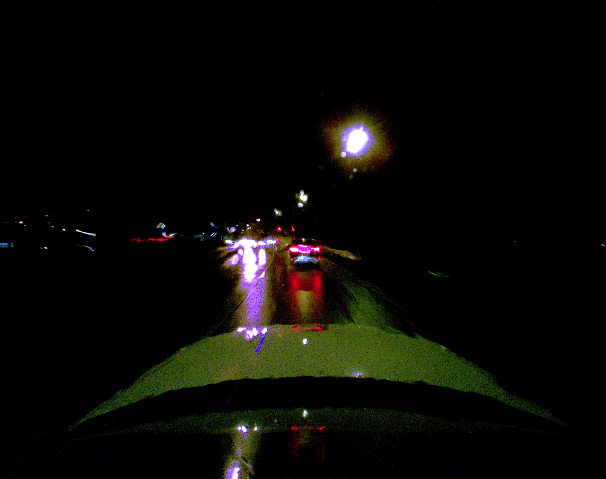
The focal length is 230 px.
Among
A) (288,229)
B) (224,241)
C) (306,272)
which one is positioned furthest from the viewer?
(224,241)

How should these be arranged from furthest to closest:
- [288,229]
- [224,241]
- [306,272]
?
[224,241]
[288,229]
[306,272]

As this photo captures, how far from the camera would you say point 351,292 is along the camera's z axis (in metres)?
6.55

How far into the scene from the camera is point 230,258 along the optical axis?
64.3ft

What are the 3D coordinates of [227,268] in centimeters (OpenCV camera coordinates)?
(-456, 169, 1295)

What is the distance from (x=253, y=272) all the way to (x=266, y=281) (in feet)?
7.35

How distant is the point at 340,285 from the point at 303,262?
4.42 m

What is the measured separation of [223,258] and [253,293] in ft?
40.9

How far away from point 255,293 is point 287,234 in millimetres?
24026

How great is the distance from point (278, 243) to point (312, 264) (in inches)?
758

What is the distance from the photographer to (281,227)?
100ft

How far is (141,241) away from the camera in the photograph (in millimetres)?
24608

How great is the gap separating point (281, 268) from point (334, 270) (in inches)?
108

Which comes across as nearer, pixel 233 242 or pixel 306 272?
pixel 306 272

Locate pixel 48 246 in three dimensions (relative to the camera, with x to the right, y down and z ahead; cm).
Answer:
(-1300, 40, 1139)

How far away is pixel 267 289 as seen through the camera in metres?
7.16

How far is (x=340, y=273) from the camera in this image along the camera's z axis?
9.73 metres

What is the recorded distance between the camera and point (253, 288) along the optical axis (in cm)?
739

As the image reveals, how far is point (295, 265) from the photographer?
37.9ft

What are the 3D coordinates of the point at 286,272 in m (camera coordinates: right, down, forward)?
(-0.92, 1.53, 10.16)

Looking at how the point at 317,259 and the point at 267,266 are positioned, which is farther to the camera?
the point at 267,266

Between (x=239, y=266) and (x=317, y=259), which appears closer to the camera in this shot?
(x=317, y=259)

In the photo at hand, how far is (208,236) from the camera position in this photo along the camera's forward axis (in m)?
35.2
